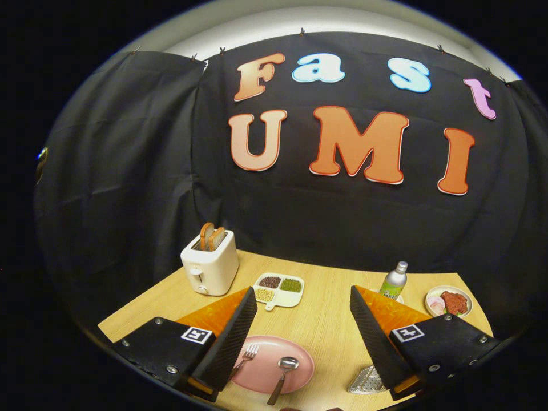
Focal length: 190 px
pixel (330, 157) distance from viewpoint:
65.5 centimetres
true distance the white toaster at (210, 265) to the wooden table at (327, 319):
36.0 centimetres
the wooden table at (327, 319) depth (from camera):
40.2 centimetres
